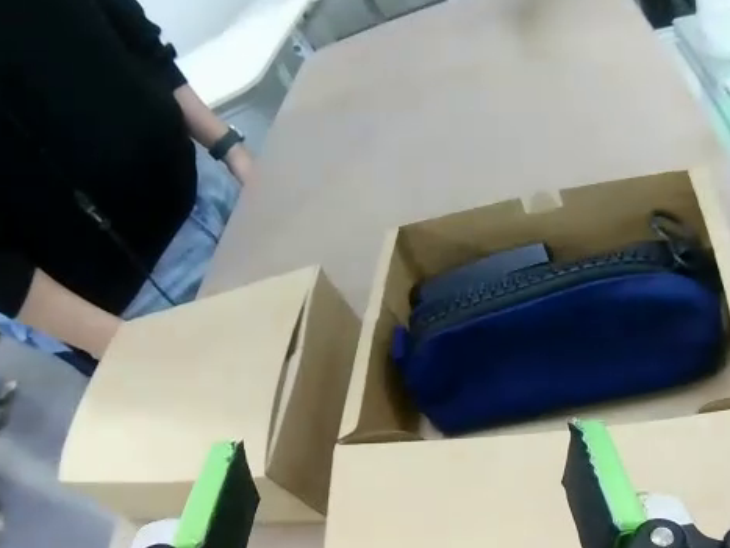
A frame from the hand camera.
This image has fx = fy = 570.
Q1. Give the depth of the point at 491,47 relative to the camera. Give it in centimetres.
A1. 75.6 centimetres

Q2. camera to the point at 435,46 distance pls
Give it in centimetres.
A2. 83.4 centimetres

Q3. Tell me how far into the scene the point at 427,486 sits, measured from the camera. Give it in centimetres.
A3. 28.1 centimetres

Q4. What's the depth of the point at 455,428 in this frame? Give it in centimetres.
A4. 38.3 centimetres

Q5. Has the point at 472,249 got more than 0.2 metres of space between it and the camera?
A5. Yes

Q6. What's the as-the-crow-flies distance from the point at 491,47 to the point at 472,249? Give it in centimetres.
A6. 45.5 centimetres

